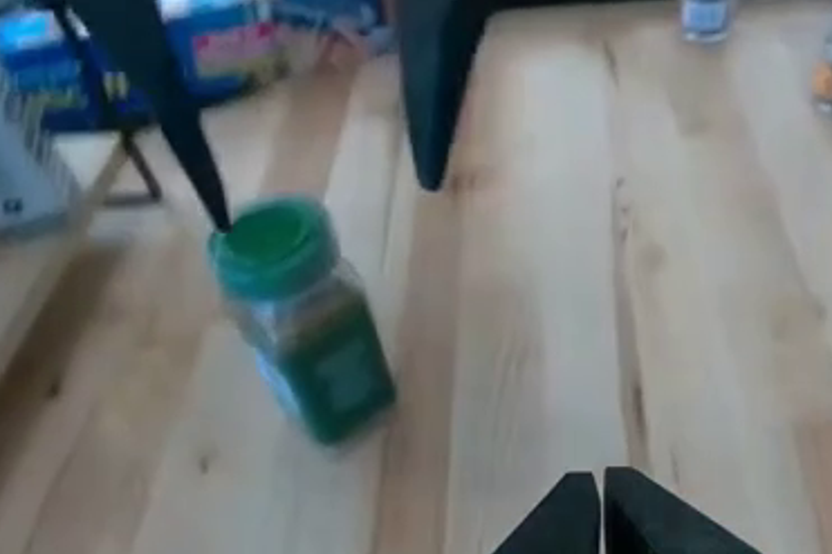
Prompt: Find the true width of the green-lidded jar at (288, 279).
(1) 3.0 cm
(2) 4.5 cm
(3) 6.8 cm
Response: (2)

